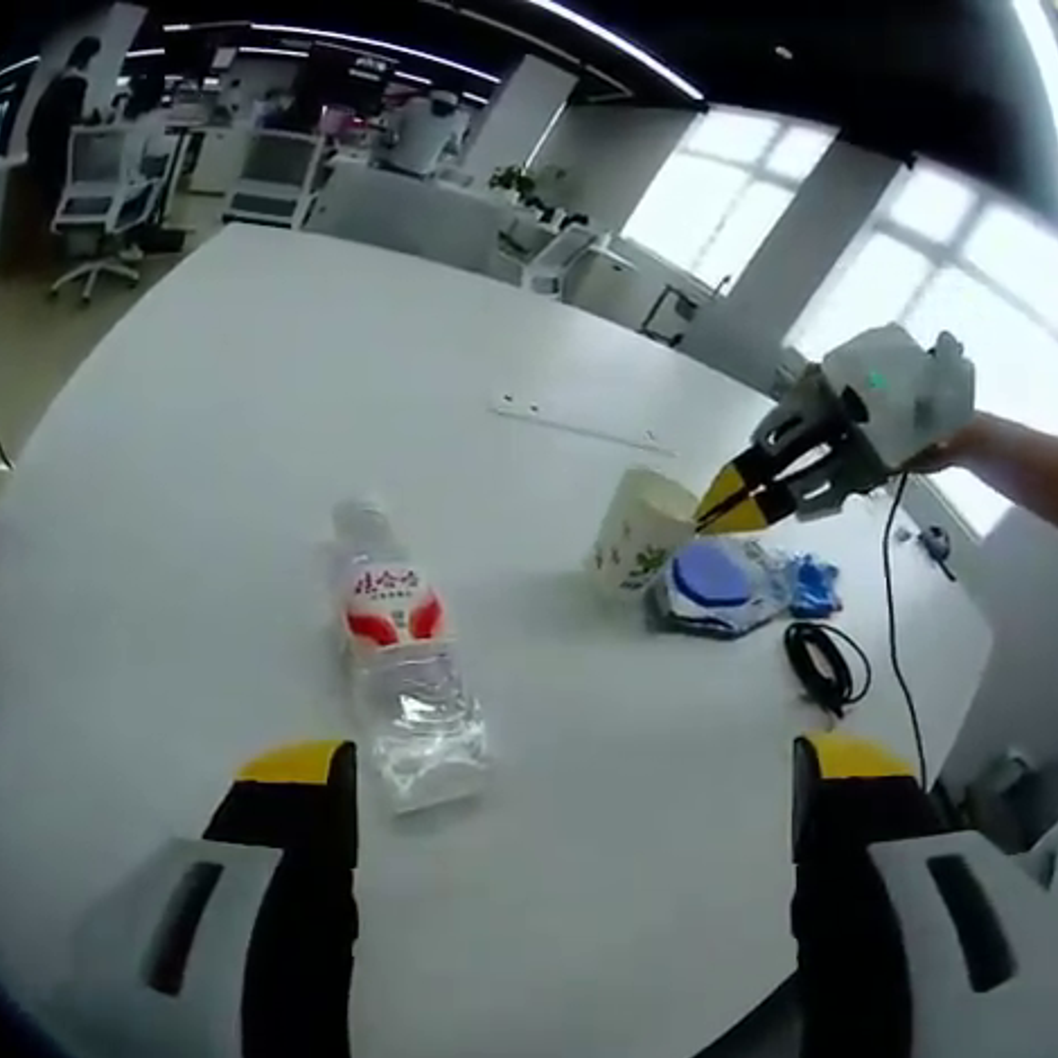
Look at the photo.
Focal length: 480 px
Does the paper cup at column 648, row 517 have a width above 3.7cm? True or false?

True.

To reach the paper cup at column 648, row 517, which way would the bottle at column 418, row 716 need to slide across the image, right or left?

right

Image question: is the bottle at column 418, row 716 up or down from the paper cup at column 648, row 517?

down

